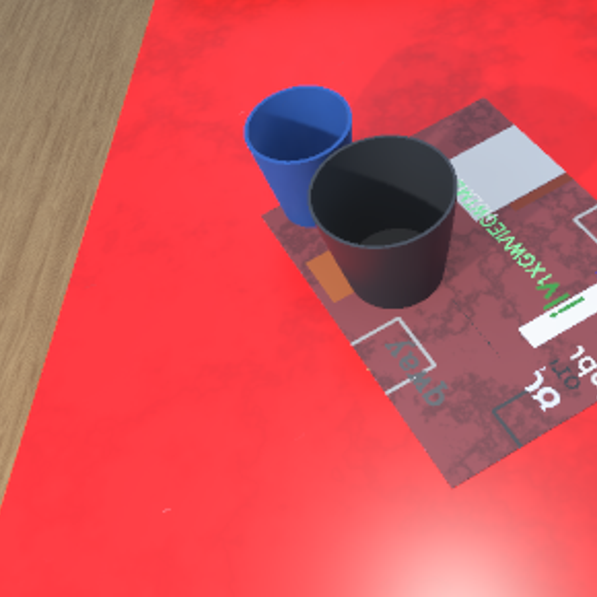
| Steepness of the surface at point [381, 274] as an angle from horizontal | 81° |
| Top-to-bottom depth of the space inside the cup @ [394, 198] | 8.4 cm |
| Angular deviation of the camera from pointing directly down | 36° |
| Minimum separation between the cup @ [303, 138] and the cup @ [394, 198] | 0.6 cm |
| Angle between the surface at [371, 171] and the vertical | 9° |
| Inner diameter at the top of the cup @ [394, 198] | 9.4 cm |
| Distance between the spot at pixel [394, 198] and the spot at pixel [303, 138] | 9.4 cm |
